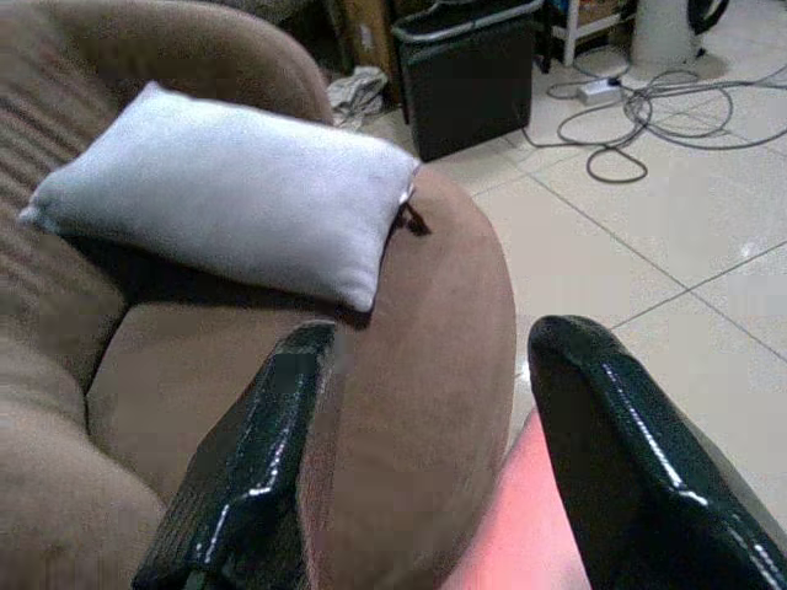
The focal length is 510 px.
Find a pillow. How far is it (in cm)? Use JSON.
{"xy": [250, 196], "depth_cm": 55.4}
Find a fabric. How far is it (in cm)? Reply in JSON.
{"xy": [431, 377], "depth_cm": 51.9}
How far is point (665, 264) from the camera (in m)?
1.083
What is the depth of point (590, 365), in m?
0.075
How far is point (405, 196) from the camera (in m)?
0.645
